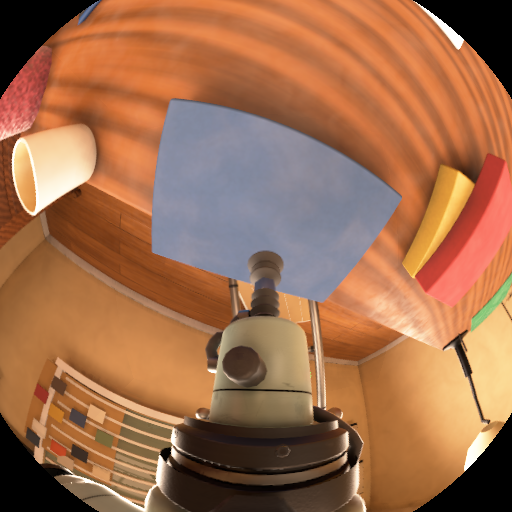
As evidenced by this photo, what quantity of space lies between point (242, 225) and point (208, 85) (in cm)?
13.9

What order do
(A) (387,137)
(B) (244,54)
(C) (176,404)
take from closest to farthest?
(B) (244,54) → (A) (387,137) → (C) (176,404)

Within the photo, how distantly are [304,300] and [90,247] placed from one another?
194.7 cm

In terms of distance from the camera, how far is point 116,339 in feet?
3.709

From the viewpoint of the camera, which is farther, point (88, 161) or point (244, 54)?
point (88, 161)

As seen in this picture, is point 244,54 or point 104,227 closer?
point 244,54

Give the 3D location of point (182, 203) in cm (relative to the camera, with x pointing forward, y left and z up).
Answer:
(14.6, 6.5, 4.6)

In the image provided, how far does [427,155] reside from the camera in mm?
118

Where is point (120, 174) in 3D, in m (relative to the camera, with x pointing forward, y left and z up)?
(0.158, 0.161, 0.097)

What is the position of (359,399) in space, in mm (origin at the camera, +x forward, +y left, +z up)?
(1875, -1627, -2256)

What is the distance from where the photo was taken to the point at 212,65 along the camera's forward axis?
0.094 meters

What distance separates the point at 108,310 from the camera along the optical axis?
1.247 metres

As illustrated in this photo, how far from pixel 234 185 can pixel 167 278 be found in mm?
1430

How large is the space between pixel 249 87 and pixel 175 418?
161.6cm

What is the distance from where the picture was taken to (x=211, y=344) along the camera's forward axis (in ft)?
0.267

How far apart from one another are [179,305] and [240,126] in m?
1.728

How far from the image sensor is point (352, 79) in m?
0.091

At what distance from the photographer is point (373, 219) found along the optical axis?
5.65 inches

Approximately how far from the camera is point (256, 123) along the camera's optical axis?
10.5cm

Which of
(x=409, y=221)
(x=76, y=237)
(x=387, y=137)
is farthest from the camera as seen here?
(x=76, y=237)

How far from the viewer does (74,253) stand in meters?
1.277

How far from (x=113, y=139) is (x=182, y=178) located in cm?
12.3

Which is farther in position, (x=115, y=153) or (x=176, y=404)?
(x=176, y=404)
